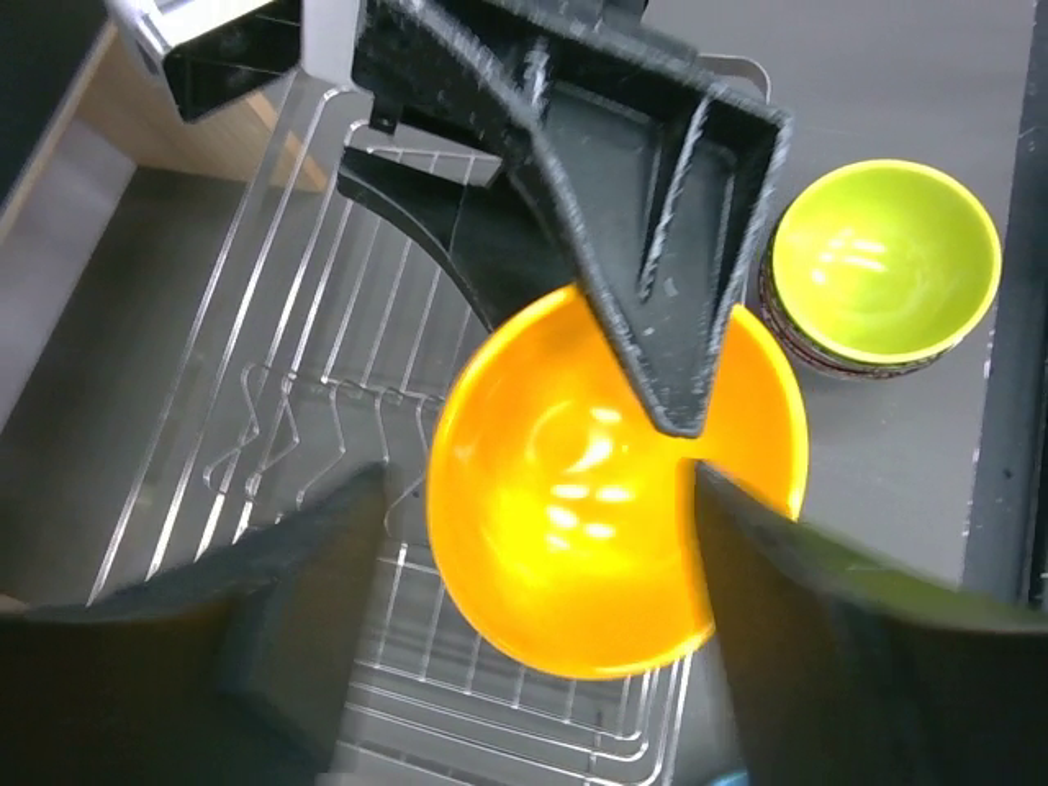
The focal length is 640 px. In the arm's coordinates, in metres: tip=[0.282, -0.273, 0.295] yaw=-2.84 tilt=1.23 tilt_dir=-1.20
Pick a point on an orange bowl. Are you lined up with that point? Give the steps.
Orange bowl: at (559, 498)
Going straight down, the gripper lands at: (575, 514)
Error right in the image ≈ -0.005 m
Error up in the image ≈ 0.005 m
Image right, in the arm's axes = (cos(yaw), sin(yaw)) = (cos(-2.84), sin(-2.84)) = (-0.955, -0.297)
Image up, in the arm's axes = (-sin(yaw), cos(yaw)) = (0.297, -0.955)
Move = error right × image right + error up × image up = -0.005 × (-0.955, -0.297) + 0.005 × (0.297, -0.955) = (0.006, -0.003) m
Target = tip + move = (0.282, -0.273) + (0.006, -0.003) = (0.288, -0.276) m
Length of the move = √(0.006² + (-0.003)²) = 0.007 m
Lined up (within 0.02 m)? 0.007 < 0.02, so yes
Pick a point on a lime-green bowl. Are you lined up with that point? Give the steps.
Lime-green bowl: at (886, 249)
Going straight down, the gripper lands at: (575, 514)
Error right in the image ≈ 0.162 m
Error up in the image ≈ 0.175 m
Image right, in the arm's axes = (cos(yaw), sin(yaw)) = (cos(-2.84), sin(-2.84)) = (-0.955, -0.297)
Image up, in the arm's axes = (-sin(yaw), cos(yaw)) = (0.297, -0.955)
Move = error right × image right + error up × image up = 0.162 × (-0.955, -0.297) + 0.175 × (0.297, -0.955) = (-0.103, -0.215) m
Target = tip + move = (0.282, -0.273) + (-0.103, -0.215) = (0.179, -0.488) m
Length of the move = √((-0.103)² + (-0.215)²) = 0.238 m
Lined up (within 0.02 m)? 0.238 ≥ 0.02, so no
